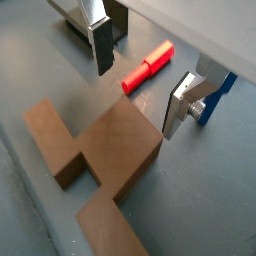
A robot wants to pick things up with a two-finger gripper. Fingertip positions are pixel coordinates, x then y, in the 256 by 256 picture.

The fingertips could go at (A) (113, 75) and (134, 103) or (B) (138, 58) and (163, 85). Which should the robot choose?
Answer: B

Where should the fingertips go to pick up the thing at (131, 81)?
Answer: [[139, 62], [158, 81]]

